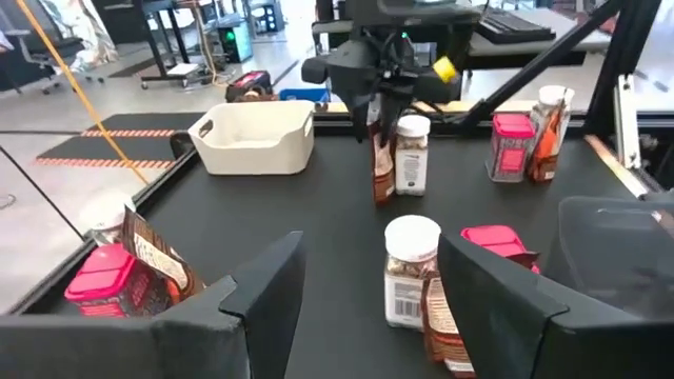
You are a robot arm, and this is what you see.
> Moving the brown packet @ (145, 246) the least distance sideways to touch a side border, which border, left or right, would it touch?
left
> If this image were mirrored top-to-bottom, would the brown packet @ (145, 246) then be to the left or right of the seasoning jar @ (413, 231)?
left
